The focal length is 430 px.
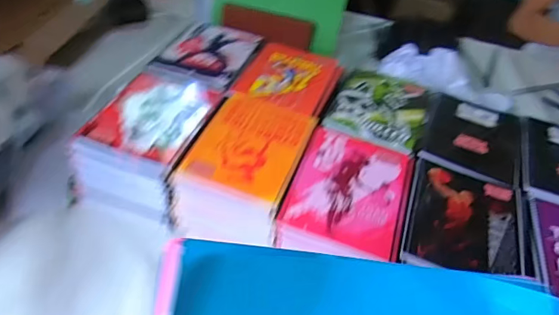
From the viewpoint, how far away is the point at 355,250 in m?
0.53

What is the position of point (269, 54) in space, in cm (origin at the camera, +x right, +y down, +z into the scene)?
(-2.0, -20.0, 82.4)

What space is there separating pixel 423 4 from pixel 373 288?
7.533 ft

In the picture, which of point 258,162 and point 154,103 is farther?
point 154,103

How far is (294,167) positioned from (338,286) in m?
0.31

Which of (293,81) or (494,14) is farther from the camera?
(494,14)

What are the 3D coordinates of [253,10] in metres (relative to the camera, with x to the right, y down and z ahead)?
(-0.055, -0.308, 0.889)

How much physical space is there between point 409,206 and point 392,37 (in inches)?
26.18

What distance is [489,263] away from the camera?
0.53 m

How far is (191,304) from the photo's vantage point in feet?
0.83

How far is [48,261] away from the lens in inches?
22.46

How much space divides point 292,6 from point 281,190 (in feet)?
1.59

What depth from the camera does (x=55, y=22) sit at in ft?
2.92

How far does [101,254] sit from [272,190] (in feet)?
0.84

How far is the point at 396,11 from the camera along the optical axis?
2412 millimetres

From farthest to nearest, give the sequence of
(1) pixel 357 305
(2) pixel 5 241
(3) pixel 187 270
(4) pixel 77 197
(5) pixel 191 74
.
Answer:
(5) pixel 191 74
(4) pixel 77 197
(2) pixel 5 241
(1) pixel 357 305
(3) pixel 187 270

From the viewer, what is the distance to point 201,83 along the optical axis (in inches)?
28.74

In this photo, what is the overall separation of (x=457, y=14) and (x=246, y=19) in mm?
1680

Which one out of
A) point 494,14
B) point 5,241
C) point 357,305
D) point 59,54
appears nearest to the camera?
point 357,305

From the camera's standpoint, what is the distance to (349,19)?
1.16 meters

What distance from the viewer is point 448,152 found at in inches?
26.94

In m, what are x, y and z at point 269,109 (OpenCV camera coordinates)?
(-0.016, -0.078, 0.690)

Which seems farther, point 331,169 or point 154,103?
point 154,103
